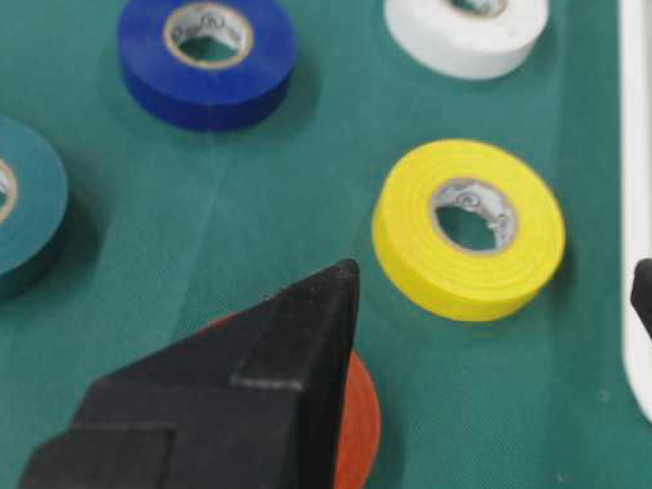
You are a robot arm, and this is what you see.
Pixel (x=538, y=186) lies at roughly 33 centimetres from the camera.
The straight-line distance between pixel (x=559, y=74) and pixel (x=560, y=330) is 14 centimetres.
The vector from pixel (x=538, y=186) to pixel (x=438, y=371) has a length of 9 centimetres.
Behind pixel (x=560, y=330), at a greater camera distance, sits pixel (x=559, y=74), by 7 centimetres.
